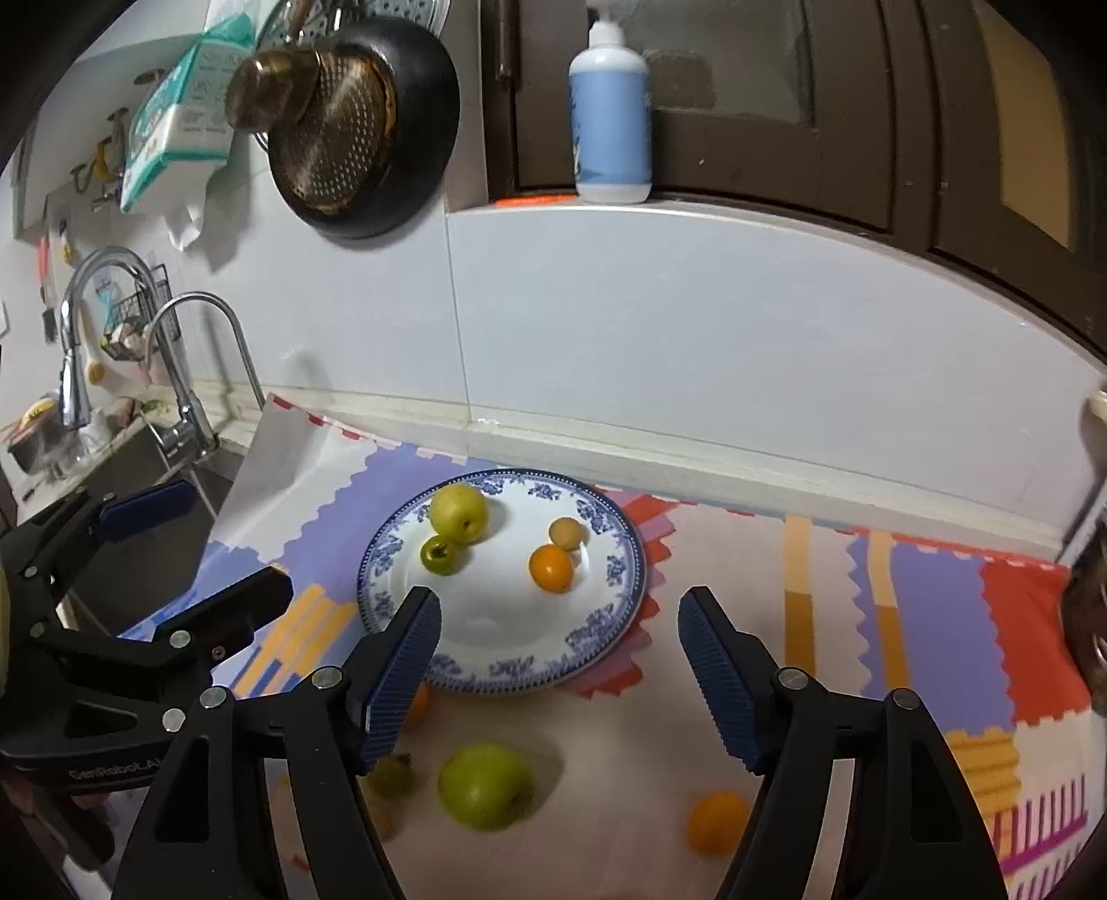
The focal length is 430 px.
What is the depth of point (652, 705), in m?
0.229
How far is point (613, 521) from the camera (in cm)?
34.1
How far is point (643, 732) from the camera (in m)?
0.216
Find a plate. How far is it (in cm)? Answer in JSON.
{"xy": [509, 635], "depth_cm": 27.0}
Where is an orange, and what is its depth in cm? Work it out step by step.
Location: (551, 567)
Endpoints: (551, 544), (551, 592)
Span in the image = 592 − 544 = 48 px
Real span ≈ 3.4 cm
Depth = focal length × real span / span in the image = 430 × 3.4 / 48 = 30.5 cm
